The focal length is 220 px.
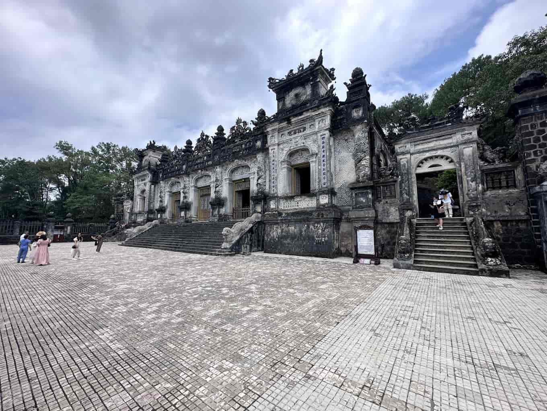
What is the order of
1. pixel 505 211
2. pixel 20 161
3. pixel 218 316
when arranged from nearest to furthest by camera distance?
1. pixel 218 316
2. pixel 505 211
3. pixel 20 161

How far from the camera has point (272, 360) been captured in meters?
2.31

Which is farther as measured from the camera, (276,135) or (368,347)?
(276,135)

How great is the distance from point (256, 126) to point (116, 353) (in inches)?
580

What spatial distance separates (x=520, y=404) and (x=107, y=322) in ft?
15.2

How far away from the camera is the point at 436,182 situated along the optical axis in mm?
18984

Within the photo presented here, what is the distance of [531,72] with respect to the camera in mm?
7293

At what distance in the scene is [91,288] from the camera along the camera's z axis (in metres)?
4.93

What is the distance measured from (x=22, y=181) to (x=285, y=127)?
3563 cm

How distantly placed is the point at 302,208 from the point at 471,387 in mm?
9858

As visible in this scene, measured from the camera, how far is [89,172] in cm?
2936

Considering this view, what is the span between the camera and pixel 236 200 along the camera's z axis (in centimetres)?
1669

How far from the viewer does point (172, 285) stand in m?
5.09

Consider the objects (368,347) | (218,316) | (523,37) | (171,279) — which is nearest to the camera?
(368,347)

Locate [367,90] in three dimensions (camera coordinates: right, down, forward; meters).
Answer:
(4.80, -5.84, 11.03)

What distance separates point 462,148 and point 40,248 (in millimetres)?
16910

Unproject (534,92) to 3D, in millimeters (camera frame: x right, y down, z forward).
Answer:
(8589, -3696, 7133)

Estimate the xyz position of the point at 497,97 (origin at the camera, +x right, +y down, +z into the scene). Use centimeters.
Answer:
(1155, -557, 1120)

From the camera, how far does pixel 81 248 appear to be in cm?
1487

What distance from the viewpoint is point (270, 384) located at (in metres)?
1.95

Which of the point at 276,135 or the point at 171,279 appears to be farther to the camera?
the point at 276,135

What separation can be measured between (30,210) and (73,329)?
3605cm

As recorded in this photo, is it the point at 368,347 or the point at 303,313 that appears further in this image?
the point at 303,313
